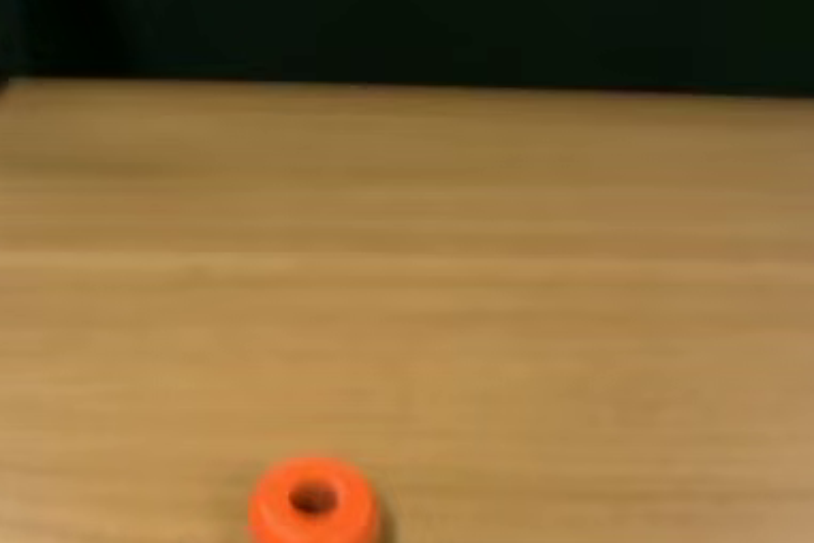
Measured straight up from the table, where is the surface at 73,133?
0 cm
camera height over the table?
23 cm
